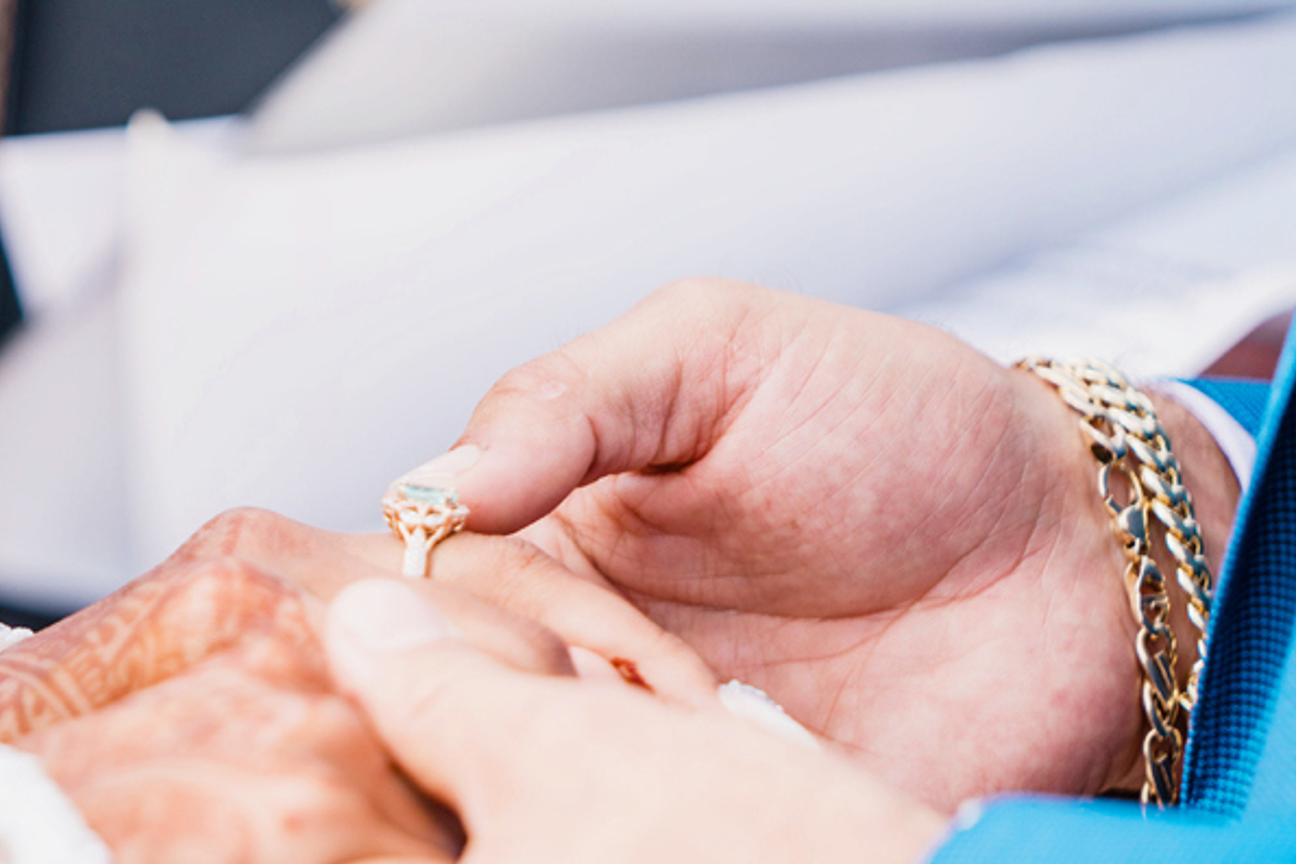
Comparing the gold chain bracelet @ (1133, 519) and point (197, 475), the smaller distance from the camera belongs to the gold chain bracelet @ (1133, 519).
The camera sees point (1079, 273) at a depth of 31 cm.
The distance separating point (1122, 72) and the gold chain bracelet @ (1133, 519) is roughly 12 cm.
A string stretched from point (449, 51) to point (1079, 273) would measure 13 cm.
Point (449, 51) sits 30 cm from the camera.
